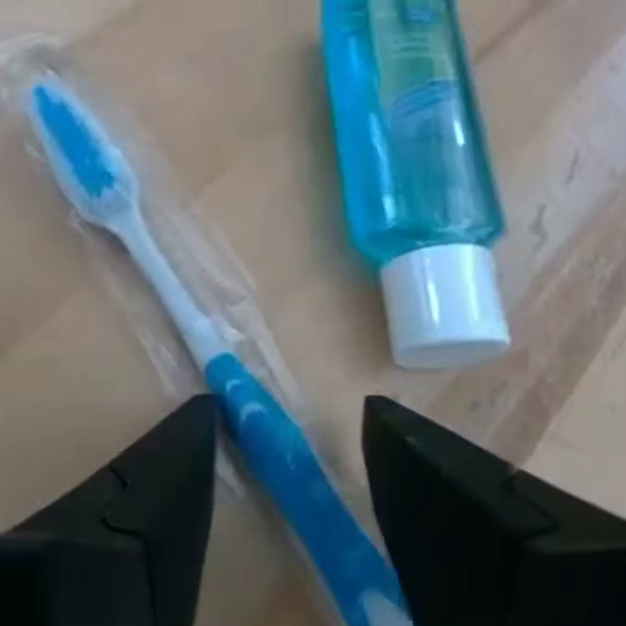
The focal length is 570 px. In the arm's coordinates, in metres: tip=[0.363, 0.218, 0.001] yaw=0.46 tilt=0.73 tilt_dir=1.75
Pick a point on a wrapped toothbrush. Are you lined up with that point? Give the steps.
Wrapped toothbrush: pixel (196, 335)
Going straight down, the gripper lands at: (286, 416)
Offset right in the picture ≈ -0.018 m
Offset up in the picture ≈ 0.012 m
Picture right, in the arm's axes = (cos(yaw), sin(yaw)) = (cos(0.46), sin(0.46)) = (0.896, 0.444)
Picture up, in the arm's axes = (-sin(yaw), cos(yaw)) = (-0.444, 0.896)
Move = offset right × picture right + offset up × picture up = -0.018 × (0.896, 0.444) + 0.012 × (-0.444, 0.896) = (-0.021, 0.003) m
Goal = tip + move = (0.363, 0.218) + (-0.021, 0.003) = (0.342, 0.221) m
Length of the move = √((-0.021)² + 0.003²) = 0.021 m
Lined up (within 0.02 m)? 0.021 ≥ 0.02, so no
